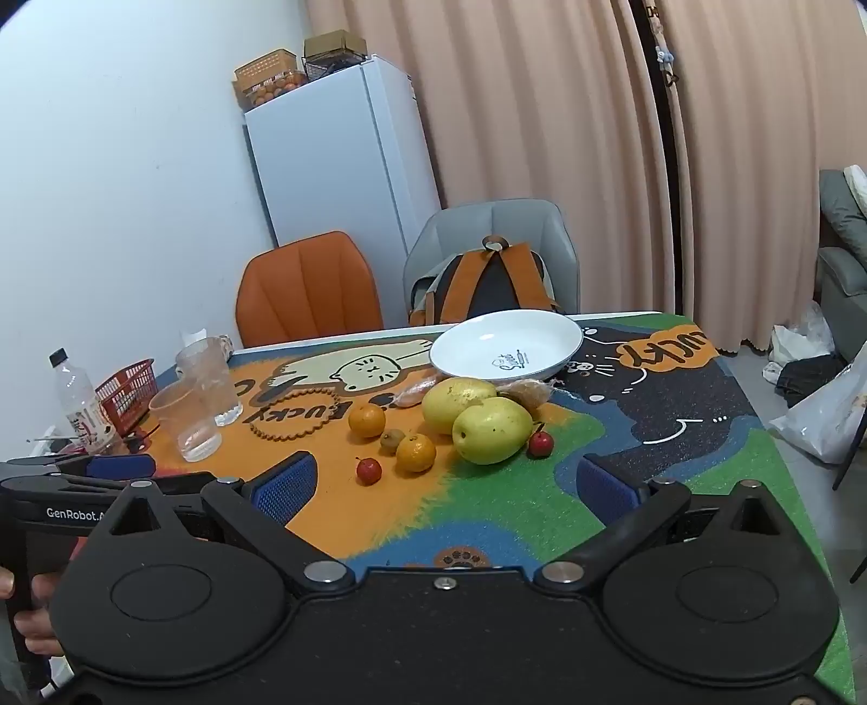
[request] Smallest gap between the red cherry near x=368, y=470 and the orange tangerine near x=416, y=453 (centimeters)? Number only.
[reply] 1.7
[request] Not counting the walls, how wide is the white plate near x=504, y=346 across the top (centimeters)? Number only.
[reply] 18.6
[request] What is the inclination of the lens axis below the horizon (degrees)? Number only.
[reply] 25
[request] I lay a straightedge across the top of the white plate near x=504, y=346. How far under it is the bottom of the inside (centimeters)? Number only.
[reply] 3.3
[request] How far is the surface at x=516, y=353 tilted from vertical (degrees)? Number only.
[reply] 87
